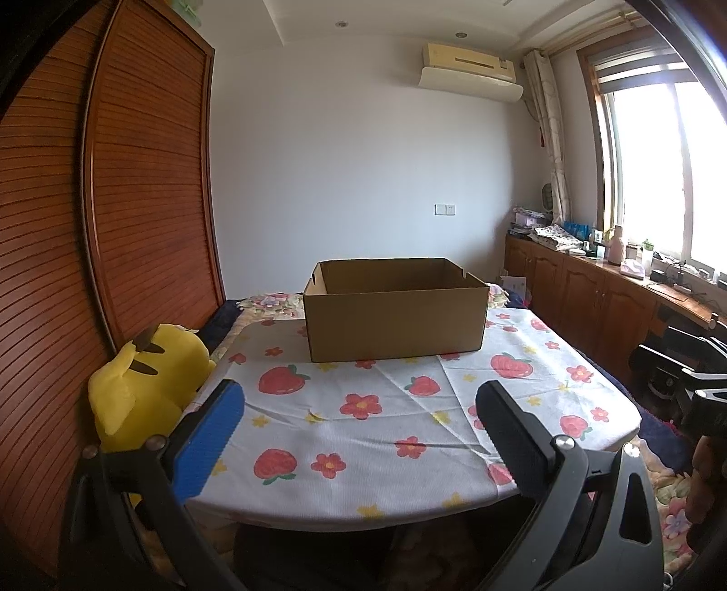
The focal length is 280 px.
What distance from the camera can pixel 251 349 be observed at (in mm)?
498

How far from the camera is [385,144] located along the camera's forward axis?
6.163ft

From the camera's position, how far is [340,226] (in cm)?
209.6

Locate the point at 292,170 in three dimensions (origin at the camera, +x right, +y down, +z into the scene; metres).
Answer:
(-0.522, -0.997, 1.914)

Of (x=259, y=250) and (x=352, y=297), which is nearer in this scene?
(x=352, y=297)

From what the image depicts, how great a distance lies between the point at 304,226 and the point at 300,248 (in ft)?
0.60

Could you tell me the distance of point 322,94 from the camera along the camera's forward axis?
169.9cm

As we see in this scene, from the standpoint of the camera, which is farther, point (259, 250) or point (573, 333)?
point (259, 250)

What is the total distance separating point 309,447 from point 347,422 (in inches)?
2.40

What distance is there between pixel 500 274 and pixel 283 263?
6.135ft

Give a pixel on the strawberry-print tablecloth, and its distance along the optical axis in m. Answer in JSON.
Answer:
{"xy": [386, 423], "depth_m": 0.322}

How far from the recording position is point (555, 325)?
1577 mm

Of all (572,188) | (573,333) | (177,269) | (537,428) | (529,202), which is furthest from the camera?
(529,202)

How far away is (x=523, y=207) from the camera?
2069 millimetres

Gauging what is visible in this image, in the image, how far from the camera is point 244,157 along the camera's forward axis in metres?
1.84

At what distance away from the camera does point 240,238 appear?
2.08 metres

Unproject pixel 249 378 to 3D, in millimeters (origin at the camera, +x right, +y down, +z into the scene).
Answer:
(-179, 123, 411)

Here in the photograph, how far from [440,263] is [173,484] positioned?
25.61 inches
